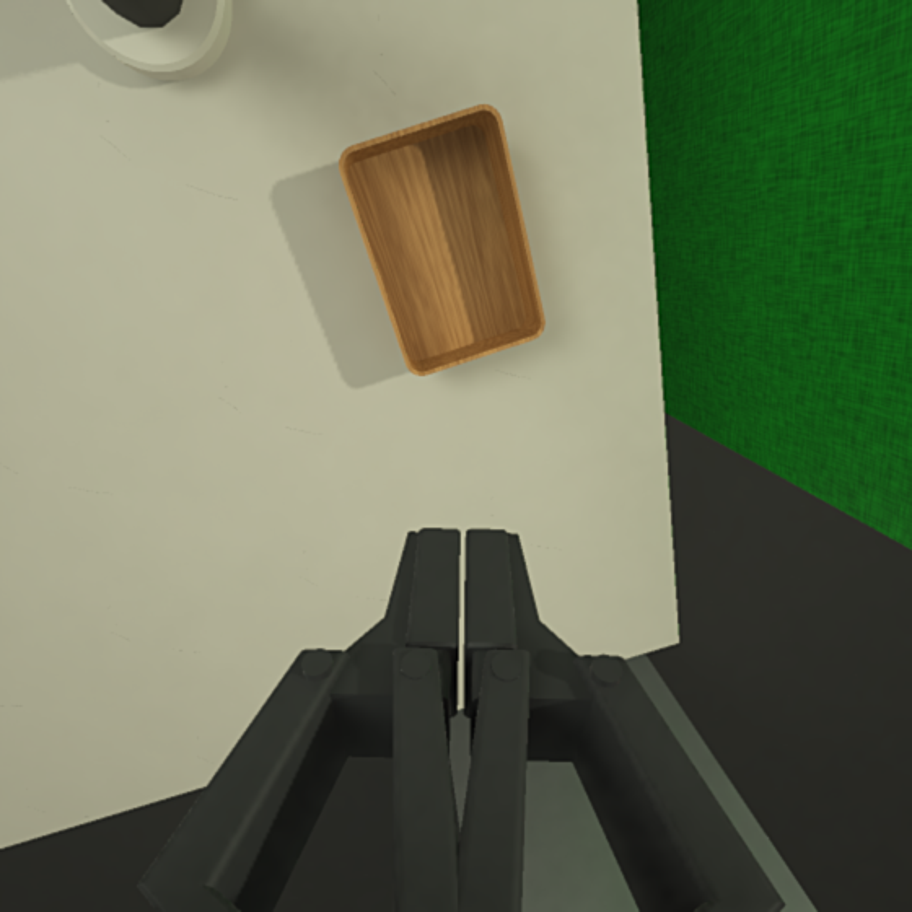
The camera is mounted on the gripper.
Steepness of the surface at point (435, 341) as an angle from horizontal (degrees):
0
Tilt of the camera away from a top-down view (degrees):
24
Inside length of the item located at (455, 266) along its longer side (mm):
146
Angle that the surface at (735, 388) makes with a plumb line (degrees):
0
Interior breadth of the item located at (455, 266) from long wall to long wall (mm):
102
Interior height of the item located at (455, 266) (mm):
41
